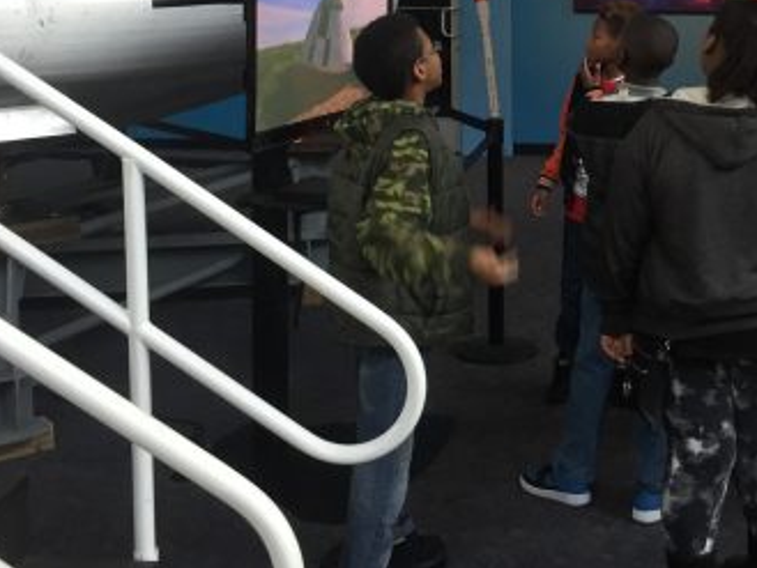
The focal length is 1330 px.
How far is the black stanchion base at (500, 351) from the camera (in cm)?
485.2
